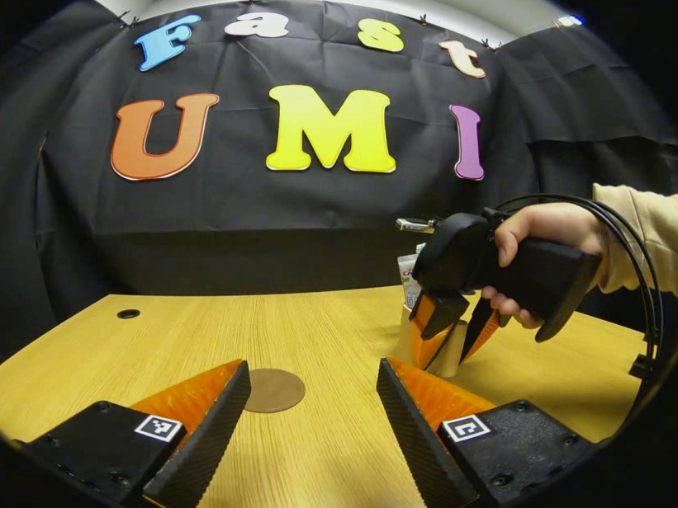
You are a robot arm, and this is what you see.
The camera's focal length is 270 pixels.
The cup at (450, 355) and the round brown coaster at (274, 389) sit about 198 millimeters from each other.
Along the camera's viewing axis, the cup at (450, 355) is 257 millimeters out.
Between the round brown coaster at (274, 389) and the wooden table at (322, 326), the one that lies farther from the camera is the wooden table.
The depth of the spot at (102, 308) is 374 millimeters.
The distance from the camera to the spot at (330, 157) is 617 millimeters.
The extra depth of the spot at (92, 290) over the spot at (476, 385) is 182 millimeters.
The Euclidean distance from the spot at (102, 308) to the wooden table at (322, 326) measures 466 millimeters.
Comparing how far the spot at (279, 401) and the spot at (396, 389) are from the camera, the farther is the spot at (279, 401).
